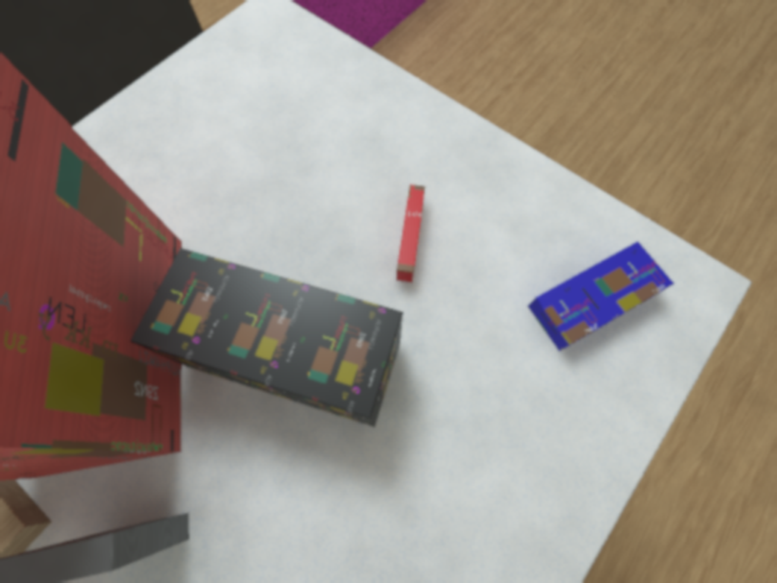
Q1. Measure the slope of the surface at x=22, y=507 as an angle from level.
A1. 89°

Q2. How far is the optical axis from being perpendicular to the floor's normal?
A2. 69°

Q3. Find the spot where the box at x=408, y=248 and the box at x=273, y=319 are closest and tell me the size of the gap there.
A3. 5.4 centimetres

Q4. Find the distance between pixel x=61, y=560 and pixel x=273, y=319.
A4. 16.8 centimetres

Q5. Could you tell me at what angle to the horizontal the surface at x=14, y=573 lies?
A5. 0°

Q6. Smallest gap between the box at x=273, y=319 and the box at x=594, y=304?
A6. 11.7 centimetres

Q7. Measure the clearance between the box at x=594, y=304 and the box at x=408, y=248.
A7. 10.3 centimetres

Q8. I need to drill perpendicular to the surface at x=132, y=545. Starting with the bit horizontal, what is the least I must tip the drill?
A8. 0°

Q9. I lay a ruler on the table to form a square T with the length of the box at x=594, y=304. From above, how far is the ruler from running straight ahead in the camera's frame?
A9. 29°

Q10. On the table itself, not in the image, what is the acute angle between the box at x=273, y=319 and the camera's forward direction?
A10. 73°

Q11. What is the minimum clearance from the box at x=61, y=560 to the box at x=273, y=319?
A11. 9.8 centimetres

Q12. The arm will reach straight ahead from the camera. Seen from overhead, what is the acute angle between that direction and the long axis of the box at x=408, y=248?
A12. 9°

